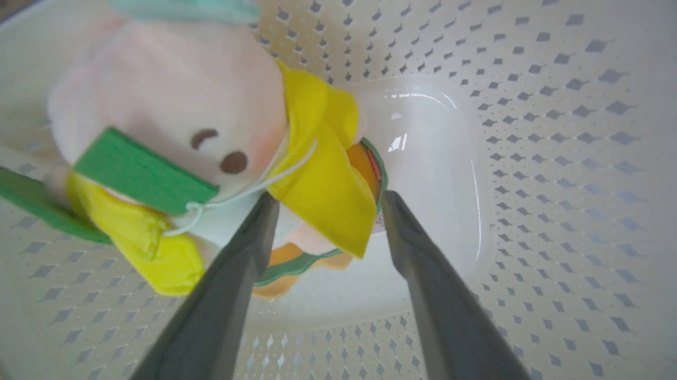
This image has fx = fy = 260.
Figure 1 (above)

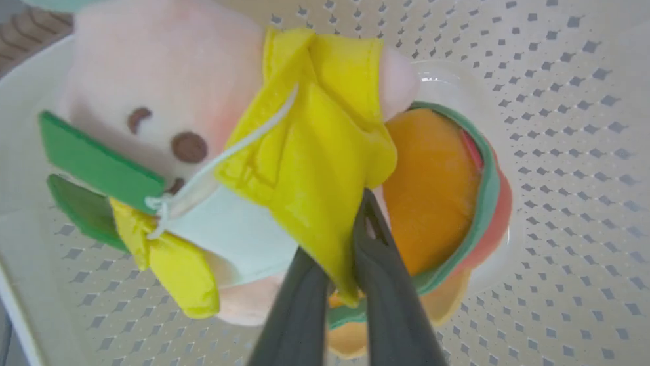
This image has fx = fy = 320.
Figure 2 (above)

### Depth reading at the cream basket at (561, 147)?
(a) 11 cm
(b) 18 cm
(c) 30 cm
b

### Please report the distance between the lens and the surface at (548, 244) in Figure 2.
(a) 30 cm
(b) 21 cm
b

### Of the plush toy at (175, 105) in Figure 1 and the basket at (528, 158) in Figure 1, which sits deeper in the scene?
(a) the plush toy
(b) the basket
b

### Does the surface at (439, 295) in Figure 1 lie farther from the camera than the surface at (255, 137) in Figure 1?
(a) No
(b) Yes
a

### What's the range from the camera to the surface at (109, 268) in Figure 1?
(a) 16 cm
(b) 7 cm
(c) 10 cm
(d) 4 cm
a

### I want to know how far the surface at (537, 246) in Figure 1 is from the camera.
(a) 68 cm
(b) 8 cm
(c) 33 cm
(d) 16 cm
d

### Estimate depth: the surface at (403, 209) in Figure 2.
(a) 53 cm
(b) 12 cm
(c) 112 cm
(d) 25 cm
b

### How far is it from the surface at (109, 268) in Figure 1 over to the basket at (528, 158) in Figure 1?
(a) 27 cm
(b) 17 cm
a

